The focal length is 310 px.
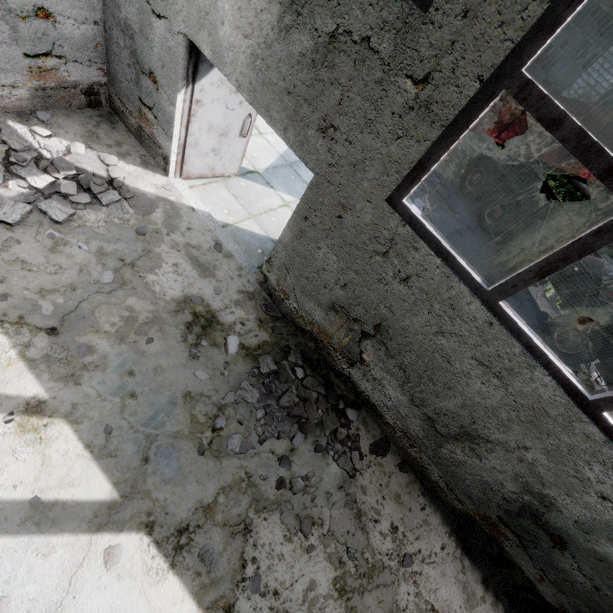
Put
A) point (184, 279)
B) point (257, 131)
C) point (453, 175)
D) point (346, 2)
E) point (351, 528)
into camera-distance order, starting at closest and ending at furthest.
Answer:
1. point (346, 2)
2. point (351, 528)
3. point (184, 279)
4. point (257, 131)
5. point (453, 175)

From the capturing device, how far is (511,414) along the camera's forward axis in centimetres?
323

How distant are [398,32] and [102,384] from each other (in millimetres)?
4420

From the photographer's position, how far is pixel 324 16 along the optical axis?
264cm

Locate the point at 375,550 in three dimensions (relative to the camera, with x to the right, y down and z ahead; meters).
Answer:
(0.89, 3.13, 3.93)

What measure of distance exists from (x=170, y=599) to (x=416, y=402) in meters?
3.33

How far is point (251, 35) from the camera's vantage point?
10.3 feet

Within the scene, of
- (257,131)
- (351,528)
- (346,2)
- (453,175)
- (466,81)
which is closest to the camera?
(466,81)

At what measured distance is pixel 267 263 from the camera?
4.70 meters

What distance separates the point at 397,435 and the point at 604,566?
244 cm

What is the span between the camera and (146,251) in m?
4.52

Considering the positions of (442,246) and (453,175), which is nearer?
(442,246)

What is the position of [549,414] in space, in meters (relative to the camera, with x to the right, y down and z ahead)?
(2.36, 1.05, 2.97)

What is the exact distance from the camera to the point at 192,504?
10.9 feet

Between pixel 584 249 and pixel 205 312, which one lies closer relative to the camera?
pixel 584 249

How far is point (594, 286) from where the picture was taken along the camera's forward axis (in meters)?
8.00

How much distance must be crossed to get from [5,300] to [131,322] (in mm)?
1283

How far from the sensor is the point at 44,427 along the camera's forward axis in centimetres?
311

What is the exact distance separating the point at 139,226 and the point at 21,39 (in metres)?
2.76

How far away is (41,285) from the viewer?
12.2ft

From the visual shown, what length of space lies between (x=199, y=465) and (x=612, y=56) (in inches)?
1038

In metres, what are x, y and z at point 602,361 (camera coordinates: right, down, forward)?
(6.98, 1.30, 7.21)
